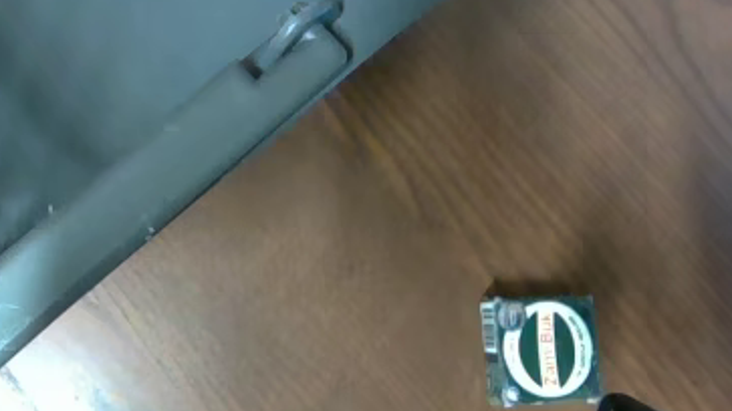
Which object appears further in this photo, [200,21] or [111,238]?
[200,21]

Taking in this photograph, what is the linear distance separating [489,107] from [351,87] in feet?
0.302

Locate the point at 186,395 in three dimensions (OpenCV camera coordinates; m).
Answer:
(-0.106, 0.112, 0.373)

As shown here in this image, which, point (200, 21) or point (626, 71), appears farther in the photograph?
point (626, 71)

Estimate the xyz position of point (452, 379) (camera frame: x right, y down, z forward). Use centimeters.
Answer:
(5.1, 10.7, 41.4)

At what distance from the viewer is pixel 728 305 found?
46.7 centimetres

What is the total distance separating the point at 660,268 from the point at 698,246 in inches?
1.27

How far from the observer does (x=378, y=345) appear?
0.405 meters

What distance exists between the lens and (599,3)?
1.578 feet

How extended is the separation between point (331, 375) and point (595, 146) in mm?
232

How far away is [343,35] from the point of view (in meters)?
0.185

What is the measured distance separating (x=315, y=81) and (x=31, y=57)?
0.902 ft

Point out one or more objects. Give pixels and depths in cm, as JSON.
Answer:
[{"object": "box", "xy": [541, 351], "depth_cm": 40.5}]

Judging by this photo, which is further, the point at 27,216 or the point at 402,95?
the point at 402,95

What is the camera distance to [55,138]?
367mm

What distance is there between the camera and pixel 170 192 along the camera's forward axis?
16.4 cm

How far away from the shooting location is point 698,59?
49.2 cm

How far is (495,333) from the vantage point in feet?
1.330
